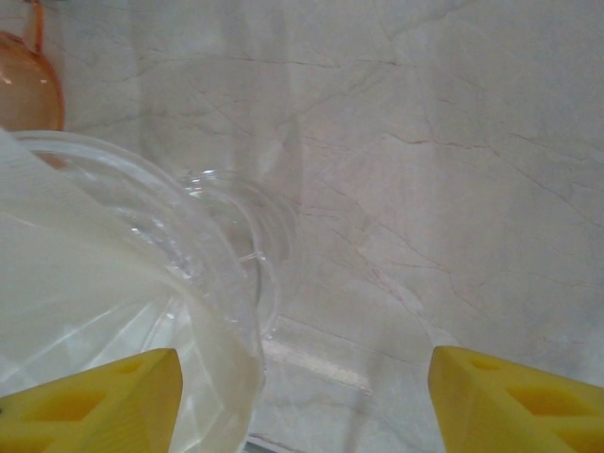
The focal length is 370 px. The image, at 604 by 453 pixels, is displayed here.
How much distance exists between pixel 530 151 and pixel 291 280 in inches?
7.10

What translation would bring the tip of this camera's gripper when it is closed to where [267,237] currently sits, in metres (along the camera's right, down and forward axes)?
(-0.022, -0.028, 0.164)

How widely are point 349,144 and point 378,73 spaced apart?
1.99 inches

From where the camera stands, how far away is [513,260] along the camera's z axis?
0.246m

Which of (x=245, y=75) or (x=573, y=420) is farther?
(x=245, y=75)

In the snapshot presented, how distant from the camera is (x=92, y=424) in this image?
0.060 metres

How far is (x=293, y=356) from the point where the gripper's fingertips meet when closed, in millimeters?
178

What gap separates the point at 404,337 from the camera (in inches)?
10.04

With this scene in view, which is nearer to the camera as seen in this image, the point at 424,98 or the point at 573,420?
the point at 573,420

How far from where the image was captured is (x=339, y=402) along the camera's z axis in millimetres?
262

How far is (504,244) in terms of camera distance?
24.6cm

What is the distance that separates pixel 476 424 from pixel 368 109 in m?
0.211

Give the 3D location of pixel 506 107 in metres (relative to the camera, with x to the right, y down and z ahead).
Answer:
(0.136, -0.079, 0.240)

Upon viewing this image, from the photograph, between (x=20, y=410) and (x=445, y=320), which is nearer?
(x=20, y=410)

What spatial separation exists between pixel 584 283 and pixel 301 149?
209 millimetres

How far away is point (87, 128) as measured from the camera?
0.857 ft

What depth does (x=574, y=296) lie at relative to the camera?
0.803ft

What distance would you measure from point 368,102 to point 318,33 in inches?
2.23

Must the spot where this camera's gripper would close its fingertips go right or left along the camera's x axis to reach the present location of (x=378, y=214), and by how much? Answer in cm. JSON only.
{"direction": "right", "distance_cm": 5.3}

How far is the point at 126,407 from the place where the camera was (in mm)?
67

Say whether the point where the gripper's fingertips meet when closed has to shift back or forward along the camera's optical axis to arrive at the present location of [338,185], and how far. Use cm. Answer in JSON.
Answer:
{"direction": "forward", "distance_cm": 15.8}

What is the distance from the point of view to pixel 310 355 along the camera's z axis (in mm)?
261

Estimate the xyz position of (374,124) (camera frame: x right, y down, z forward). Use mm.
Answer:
(51, -69, 247)

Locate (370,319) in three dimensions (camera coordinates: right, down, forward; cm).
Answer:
(5.0, 6.3, 25.6)
